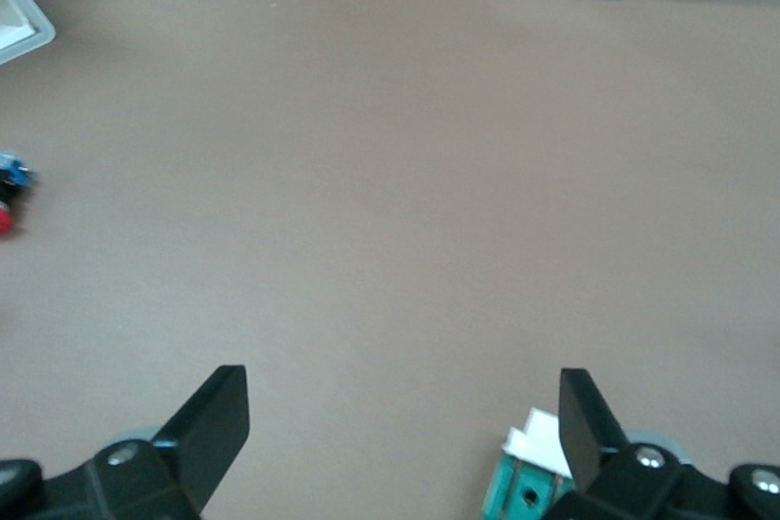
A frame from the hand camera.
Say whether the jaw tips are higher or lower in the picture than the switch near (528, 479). The jaw tips are higher in the picture.
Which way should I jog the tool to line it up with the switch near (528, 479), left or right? Hmm, right.
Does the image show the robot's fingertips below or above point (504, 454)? The robot's fingertips appear above point (504, 454) in the image.
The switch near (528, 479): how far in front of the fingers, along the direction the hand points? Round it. About 0.11 m along the axis.
